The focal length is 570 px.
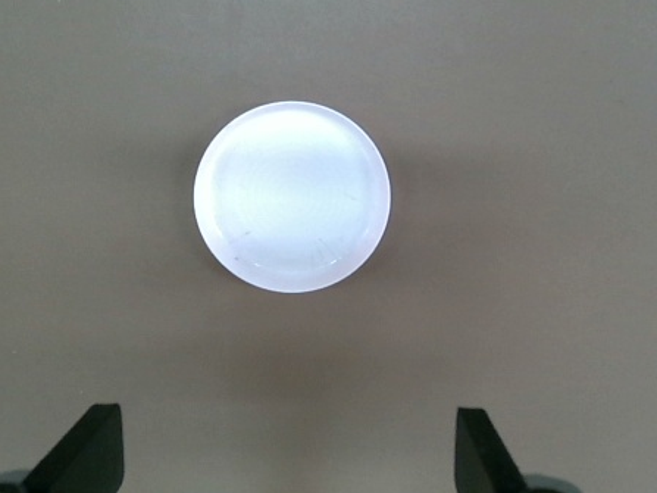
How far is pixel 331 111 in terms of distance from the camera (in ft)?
1.677

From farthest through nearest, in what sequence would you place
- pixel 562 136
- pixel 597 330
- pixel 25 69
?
1. pixel 597 330
2. pixel 562 136
3. pixel 25 69

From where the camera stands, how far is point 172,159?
0.534m

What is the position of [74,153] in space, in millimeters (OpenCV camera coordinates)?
(-238, -87, 528)

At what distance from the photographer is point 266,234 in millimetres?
556

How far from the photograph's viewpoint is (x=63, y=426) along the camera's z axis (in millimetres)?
615

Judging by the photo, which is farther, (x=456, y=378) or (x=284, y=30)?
(x=456, y=378)

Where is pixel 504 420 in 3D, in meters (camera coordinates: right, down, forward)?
(0.196, 0.192, 0.641)

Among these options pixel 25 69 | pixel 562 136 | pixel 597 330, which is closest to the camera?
pixel 25 69

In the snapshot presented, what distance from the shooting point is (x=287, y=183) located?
0.541 meters

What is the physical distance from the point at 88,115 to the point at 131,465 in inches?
14.90

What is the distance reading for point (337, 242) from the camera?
56.1 cm

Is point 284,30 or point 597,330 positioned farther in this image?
point 597,330

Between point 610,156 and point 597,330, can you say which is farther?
point 597,330

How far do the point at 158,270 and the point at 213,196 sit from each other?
0.319 feet

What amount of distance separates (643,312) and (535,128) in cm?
23.9

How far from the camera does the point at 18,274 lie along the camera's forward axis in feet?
1.841

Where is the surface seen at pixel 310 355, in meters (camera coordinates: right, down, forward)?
(-0.018, 0.113, 0.605)

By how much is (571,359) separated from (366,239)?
0.269 meters

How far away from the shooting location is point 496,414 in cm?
63.8

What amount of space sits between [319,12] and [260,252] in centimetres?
23.2

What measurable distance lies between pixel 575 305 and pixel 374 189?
255 millimetres

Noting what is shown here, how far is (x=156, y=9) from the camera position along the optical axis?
0.493m
